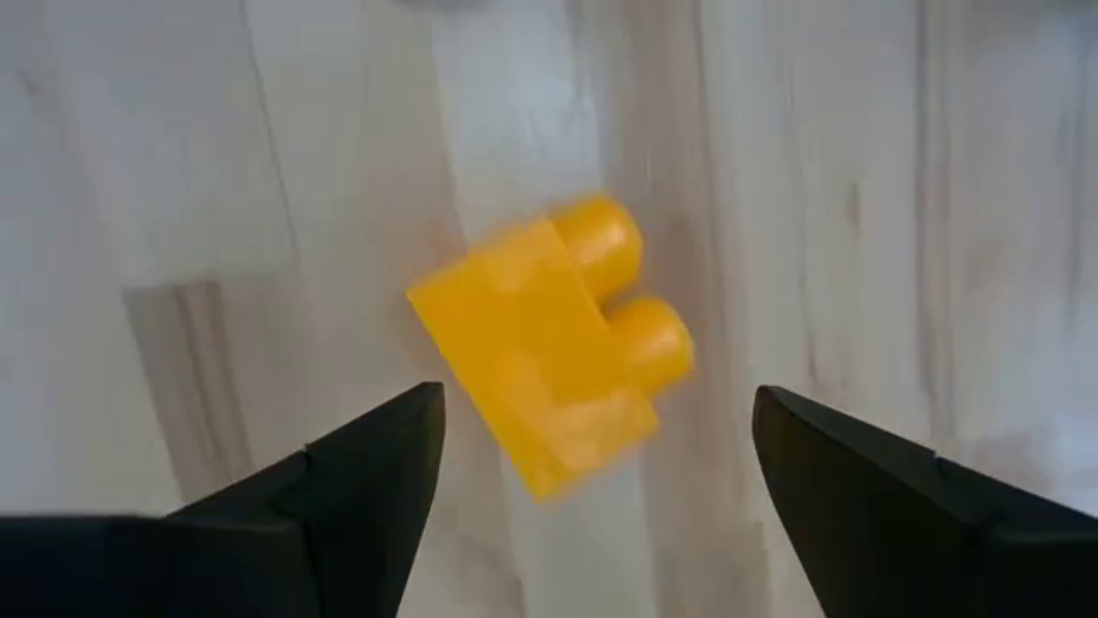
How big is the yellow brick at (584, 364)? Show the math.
True size ≈ 6.4 cm
Edges: (502, 232), (635, 445)
Size in pixels = √((635 - 502)² + (445 - 232)²) = 251 px
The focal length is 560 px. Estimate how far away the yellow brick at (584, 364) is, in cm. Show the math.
Depth = focal length × true size / size in pixels = 560 × 6.4 / 251 = 14.3 cm
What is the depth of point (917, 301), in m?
0.198
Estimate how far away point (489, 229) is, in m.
0.159
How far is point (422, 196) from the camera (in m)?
0.154
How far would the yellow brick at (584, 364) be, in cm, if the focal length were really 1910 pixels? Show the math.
Depth = focal length × true size / size in pixels = 1910 × 6.4 / 251 = 48.7 cm
